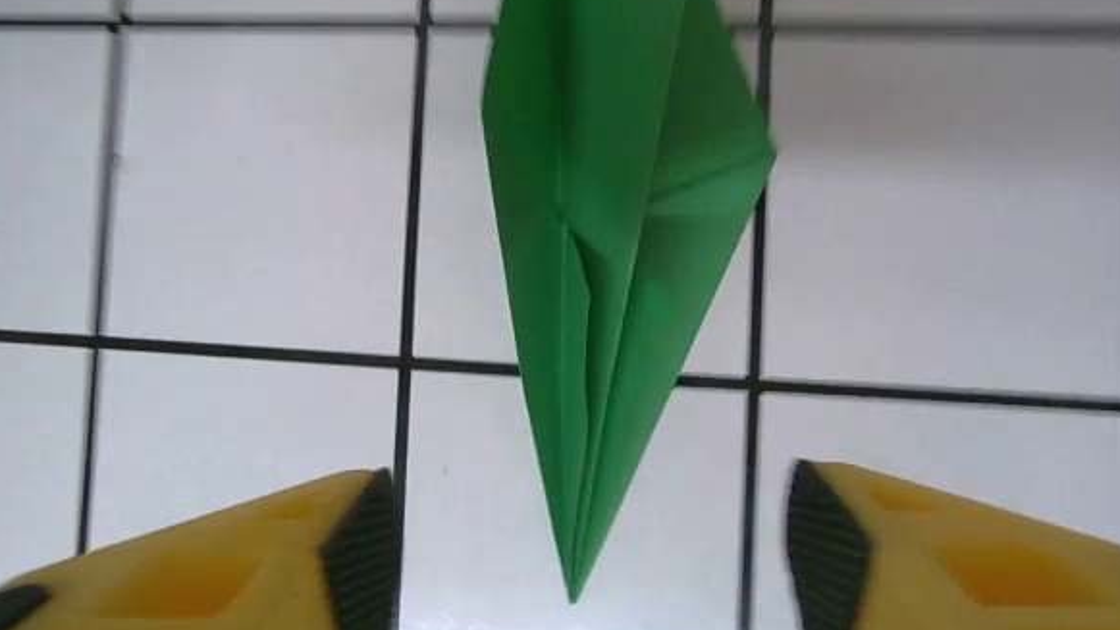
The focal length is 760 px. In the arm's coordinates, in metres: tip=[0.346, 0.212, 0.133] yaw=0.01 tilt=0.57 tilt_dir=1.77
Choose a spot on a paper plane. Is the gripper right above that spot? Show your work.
Paper plane: at (615, 199)
Spot straight below the gripper: (640, 391)
Error right in the image ≈ -0.004 m
Error up in the image ≈ 0.052 m
Image right, in the arm's axes = (cos(yaw), sin(yaw)) = (cos(0.01), sin(0.01)) = (1.000, 0.010)
Image up, in the arm's axes = (-sin(yaw), cos(yaw)) = (-0.010, 1.000)
Move = error right * image right + error up * image up = -0.004 * (1.000, 0.010) + 0.052 * (-0.010, 1.000) = (-0.005, 0.052) m
Goal = tip + move = (0.346, 0.212) + (-0.005, 0.052) = (0.341, 0.264) m
Length of the move = sqrt((-0.005)^2 + 0.052^2) = 0.052 m
Lined up (within 0.02 m)? 0.052 >= 0.02, so no
